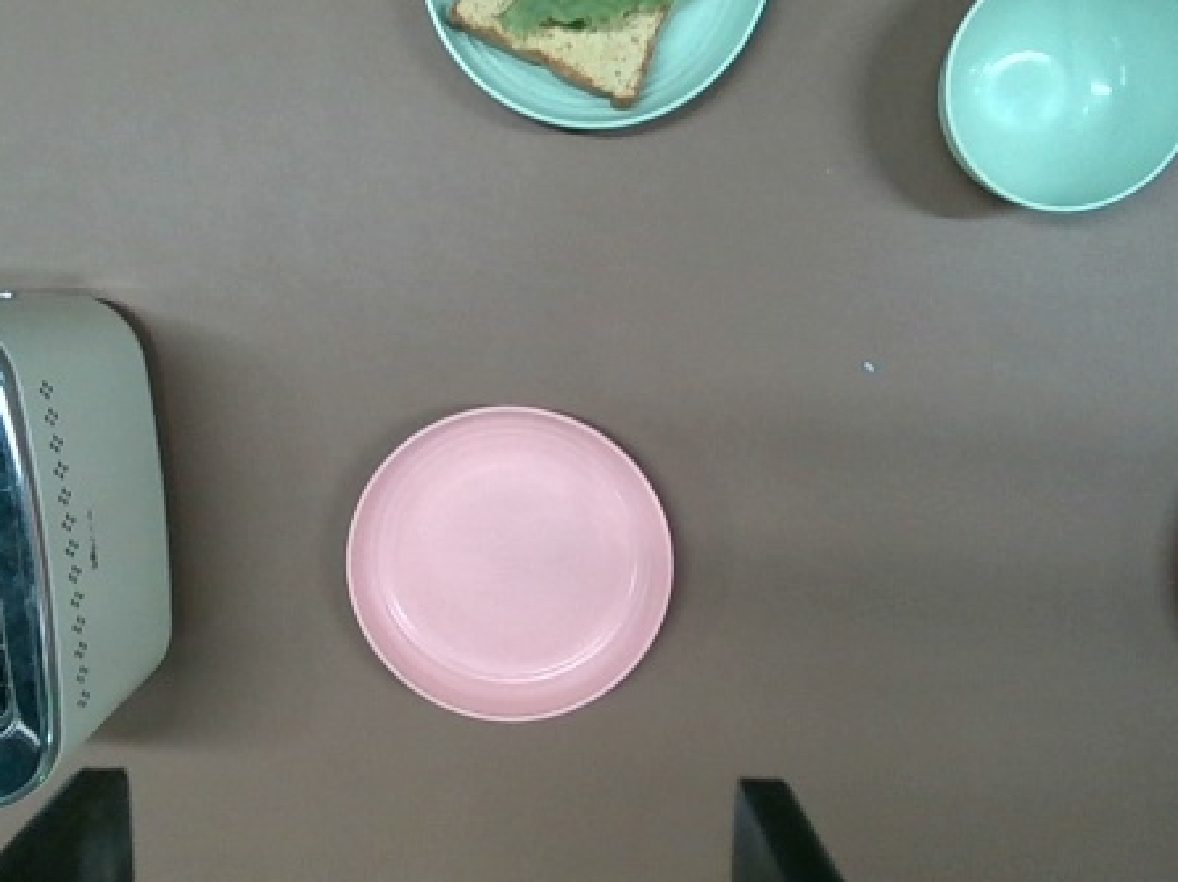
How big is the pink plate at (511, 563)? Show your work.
Actual span: about 20.2 cm
Edge pixels: (347, 565), (674, 565)
Apparent span = 674 - 347 = 327 px
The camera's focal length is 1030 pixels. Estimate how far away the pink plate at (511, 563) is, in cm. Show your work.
Depth = focal length * actual span / apparent span = 1030 * 20.2 / 327 = 63.6 cm
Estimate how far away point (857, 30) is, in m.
0.585
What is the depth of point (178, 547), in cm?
65.4
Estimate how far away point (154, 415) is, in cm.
64.1
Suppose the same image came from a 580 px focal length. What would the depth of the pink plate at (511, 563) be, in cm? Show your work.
Depth = focal length * actual span / apparent span = 580 * 20.2 / 327 = 35.8 cm
